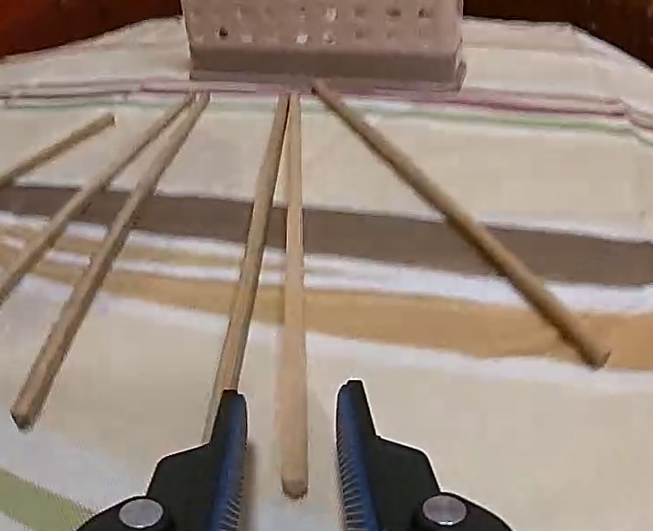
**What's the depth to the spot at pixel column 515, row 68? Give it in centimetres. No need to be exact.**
It's 34 centimetres away.

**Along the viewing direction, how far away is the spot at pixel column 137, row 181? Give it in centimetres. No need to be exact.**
Approximately 25 centimetres.

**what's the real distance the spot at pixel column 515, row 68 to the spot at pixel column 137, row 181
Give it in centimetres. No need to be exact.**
Roughly 25 centimetres in a straight line.

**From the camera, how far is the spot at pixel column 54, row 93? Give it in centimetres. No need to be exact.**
Maybe 38 centimetres.

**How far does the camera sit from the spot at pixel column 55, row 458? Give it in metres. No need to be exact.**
I'd say 0.13 metres.

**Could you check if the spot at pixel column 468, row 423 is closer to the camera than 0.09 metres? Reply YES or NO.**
NO

